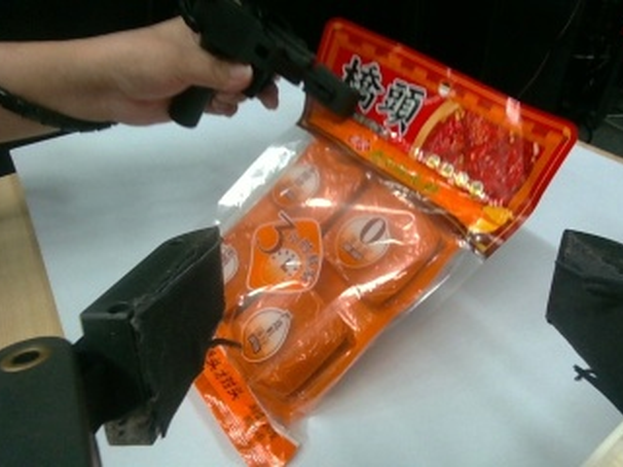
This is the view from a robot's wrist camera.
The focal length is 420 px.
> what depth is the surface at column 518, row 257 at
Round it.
From where the picture was taken, the surface at column 518, row 257 is about 32 centimeters away.
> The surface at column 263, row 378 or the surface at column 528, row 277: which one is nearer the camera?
When the surface at column 263, row 378 and the surface at column 528, row 277 are compared by distance to the camera, the closer is the surface at column 263, row 378.
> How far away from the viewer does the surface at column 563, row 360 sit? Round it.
Measured from the camera, the surface at column 563, row 360 is 25 centimeters away.
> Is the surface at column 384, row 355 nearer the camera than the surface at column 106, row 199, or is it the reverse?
Of the surface at column 384, row 355 and the surface at column 106, row 199, the camera is closer to the surface at column 384, row 355.
